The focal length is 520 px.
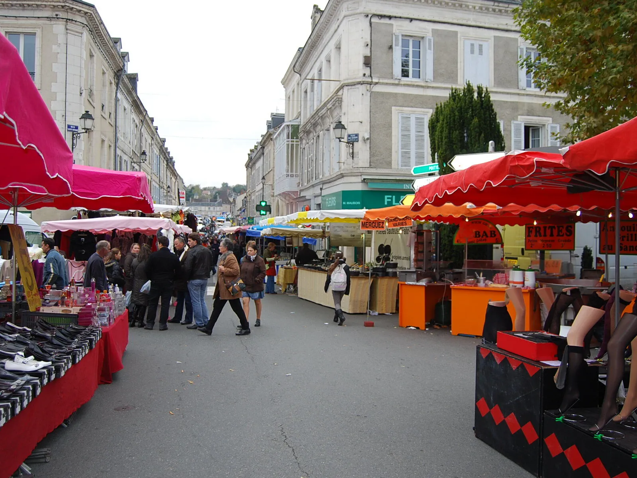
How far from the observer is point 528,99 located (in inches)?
904

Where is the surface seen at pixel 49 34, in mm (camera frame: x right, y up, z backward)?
(-10569, 8052, -20334)

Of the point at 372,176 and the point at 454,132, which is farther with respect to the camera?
the point at 372,176

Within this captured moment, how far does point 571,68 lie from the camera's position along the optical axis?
9.62m

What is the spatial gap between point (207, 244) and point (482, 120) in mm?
14660

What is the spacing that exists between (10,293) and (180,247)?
186 inches

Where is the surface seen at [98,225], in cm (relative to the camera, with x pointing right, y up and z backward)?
(-544, 33, -1284)

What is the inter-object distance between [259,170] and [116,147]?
83.2 feet

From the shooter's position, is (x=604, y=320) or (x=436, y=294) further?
(x=436, y=294)

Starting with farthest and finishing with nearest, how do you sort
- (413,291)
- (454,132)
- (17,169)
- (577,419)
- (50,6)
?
(50,6) → (454,132) → (413,291) → (17,169) → (577,419)

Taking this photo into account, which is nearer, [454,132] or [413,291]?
[413,291]

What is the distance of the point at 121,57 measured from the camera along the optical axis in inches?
1111

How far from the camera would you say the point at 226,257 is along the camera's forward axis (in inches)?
377

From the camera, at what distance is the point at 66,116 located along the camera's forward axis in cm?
2046

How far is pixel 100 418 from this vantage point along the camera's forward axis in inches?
199

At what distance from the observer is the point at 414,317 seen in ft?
35.4

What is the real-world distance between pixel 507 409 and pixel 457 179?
2.34 meters

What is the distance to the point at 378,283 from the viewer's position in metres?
12.7

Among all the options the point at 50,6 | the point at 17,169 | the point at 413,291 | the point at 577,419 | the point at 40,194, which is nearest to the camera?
the point at 577,419

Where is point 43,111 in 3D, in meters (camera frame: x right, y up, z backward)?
(-1.38, 0.64, -2.60)

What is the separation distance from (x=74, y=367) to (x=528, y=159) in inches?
173

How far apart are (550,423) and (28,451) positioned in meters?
3.68

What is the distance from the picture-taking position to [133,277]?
35.0 feet
